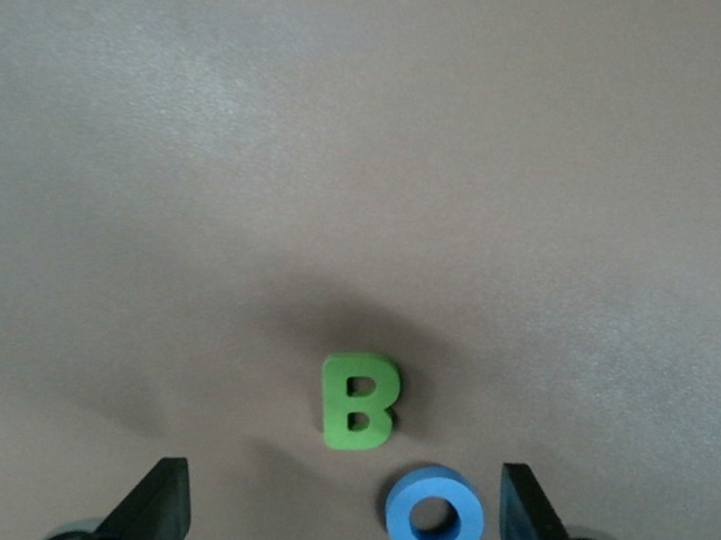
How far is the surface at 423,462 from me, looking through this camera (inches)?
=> 7 inches
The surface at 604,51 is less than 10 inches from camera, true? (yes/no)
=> yes
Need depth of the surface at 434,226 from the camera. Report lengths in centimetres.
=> 17 centimetres
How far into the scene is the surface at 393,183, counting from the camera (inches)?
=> 7 inches
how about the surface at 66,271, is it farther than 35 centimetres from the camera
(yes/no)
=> no
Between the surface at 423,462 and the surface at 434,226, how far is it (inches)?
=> 3 inches
